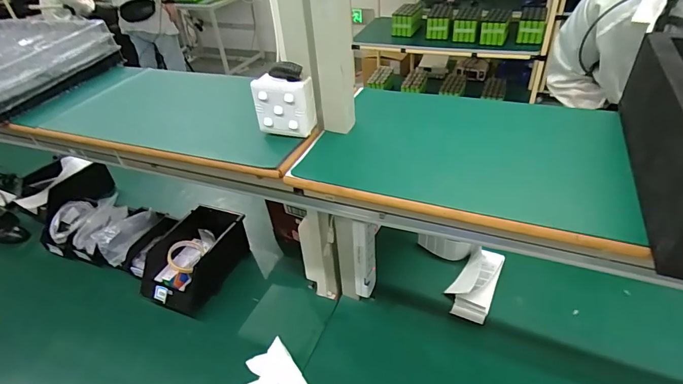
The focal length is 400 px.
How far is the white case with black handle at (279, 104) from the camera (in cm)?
60.9
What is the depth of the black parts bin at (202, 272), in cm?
98.4
